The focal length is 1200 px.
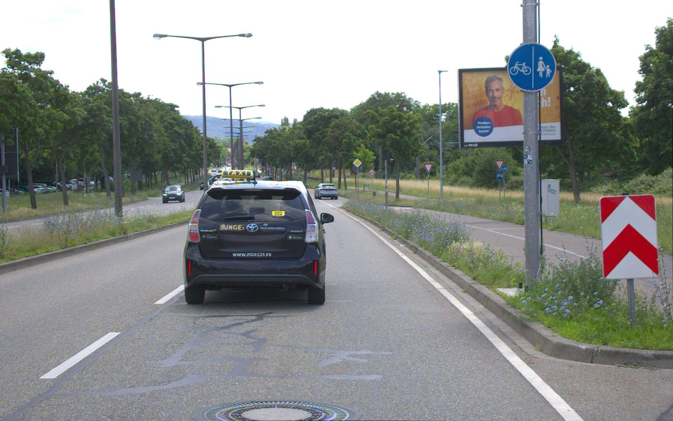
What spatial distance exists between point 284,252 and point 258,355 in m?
2.93

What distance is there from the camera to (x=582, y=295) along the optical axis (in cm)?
1230

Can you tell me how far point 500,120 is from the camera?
4286cm

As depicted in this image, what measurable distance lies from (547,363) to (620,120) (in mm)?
71298

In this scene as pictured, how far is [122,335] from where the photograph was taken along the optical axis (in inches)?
479

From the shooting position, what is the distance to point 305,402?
8529 millimetres

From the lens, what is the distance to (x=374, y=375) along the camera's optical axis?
9815 millimetres

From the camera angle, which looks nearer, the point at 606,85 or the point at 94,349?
the point at 94,349

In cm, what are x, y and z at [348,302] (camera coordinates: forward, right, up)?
(1581, 19, -126)

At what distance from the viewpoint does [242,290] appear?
1348 centimetres

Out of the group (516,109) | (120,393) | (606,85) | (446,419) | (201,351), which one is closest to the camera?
(446,419)

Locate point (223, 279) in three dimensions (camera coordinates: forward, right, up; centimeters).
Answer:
(1360, -126, -82)

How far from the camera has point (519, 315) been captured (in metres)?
13.1

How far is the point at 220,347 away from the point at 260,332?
120 cm

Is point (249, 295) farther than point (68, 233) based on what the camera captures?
No

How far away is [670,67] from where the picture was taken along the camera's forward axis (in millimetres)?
69342

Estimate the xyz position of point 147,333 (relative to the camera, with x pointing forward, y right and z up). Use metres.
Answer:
(12.33, -1.92, -1.30)

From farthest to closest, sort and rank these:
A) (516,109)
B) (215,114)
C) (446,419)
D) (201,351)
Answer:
(215,114), (516,109), (201,351), (446,419)

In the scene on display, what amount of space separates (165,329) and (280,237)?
1767mm

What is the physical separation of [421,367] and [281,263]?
3.84 m

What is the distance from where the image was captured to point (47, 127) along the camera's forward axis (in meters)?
70.5

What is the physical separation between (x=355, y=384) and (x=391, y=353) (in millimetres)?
1739

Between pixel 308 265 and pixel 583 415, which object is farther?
pixel 308 265
